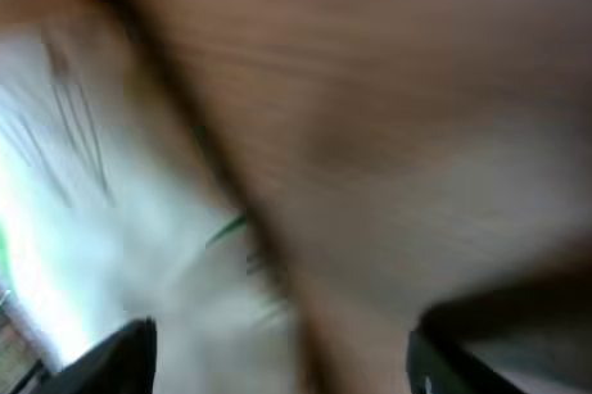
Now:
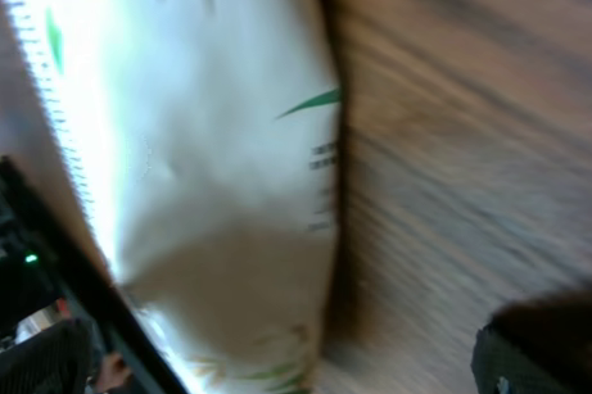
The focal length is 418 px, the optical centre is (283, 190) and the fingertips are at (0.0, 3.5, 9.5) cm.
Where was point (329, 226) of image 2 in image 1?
[281, 315]
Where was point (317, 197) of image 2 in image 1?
[260, 294]
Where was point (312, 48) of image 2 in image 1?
[206, 194]
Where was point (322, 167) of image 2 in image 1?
[257, 271]
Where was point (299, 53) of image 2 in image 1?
[195, 202]
